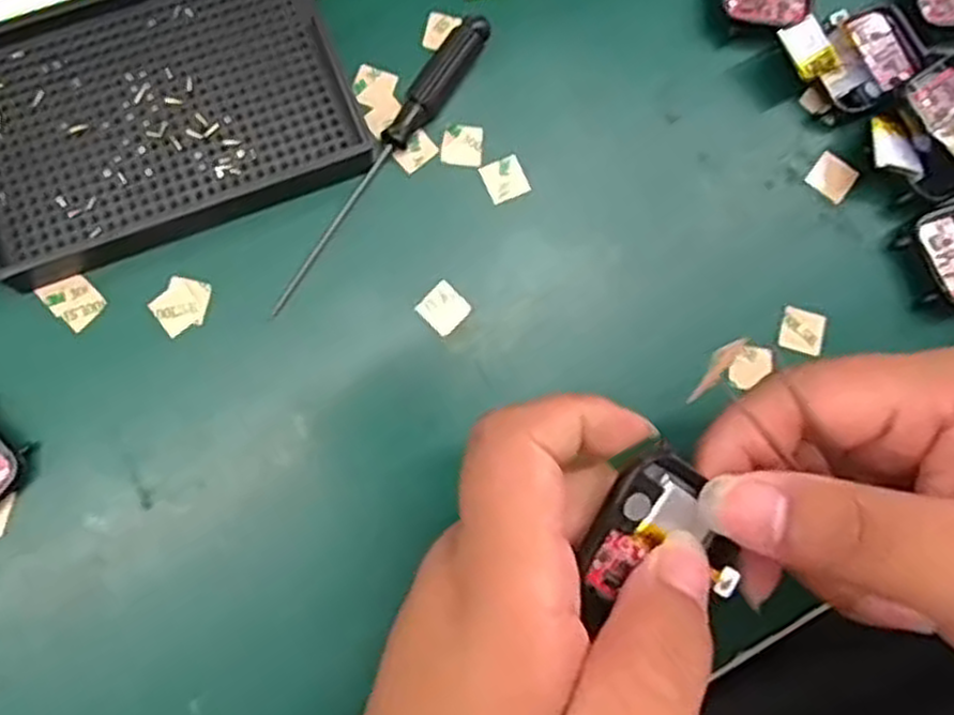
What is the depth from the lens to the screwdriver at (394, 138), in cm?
29.9
